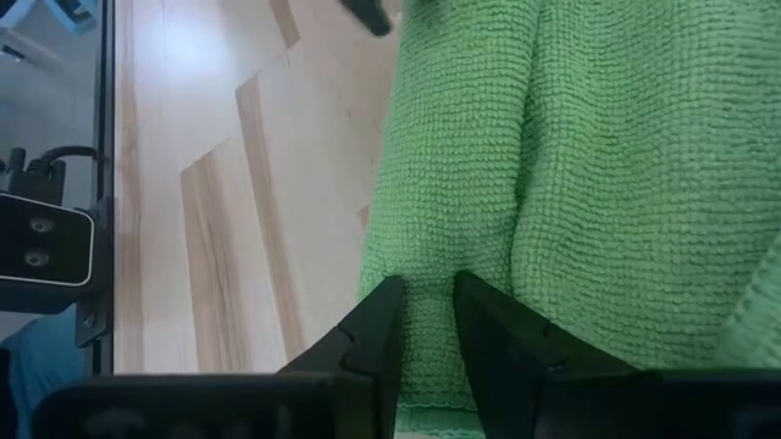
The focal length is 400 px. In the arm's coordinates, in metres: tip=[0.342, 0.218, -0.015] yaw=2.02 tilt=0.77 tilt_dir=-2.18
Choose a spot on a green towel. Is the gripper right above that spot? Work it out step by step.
Green towel: at (579, 181)
Spot straight below the gripper: (431, 289)
Offset right in the picture ≈ 0.040 m
Offset up in the picture ≈ 0.026 m
Picture right, in the arm's axes = (cos(yaw), sin(yaw)) = (cos(2.02), sin(2.02)) = (-0.434, 0.901)
Picture up, in the arm's axes = (-sin(yaw), cos(yaw)) = (-0.901, -0.434)
Move = offset right × picture right + offset up × picture up = 0.040 × (-0.434, 0.901) + 0.026 × (-0.901, -0.434) = (-0.041, 0.025) m
Target = tip + move = (0.342, 0.218) + (-0.041, 0.025) = (0.301, 0.243) m
Length of the move = √((-0.041)² + 0.025²) = 0.048 m
Lined up (within 0.02 m)? 0.048 ≥ 0.02, so no
